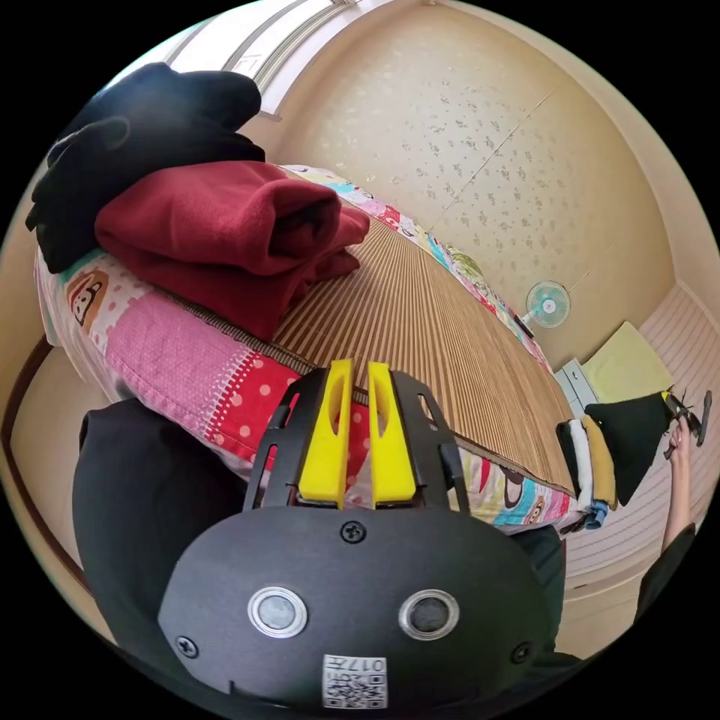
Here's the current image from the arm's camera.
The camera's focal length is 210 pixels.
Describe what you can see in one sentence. A gripper with yellow jaws is in front of a bed with a striped mat and piles of folded clothes, in a room with patterned wallpaper, while a person's arm holds another gripper at the right.
Please tell me the depth of the folded red garment at (225, 232) as seen from the camera. [cm] Roughly is fine. ~12 cm
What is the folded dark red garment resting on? It is resting on the bed.
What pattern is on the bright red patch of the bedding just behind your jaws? Dots
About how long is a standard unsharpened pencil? About 19 centimetres
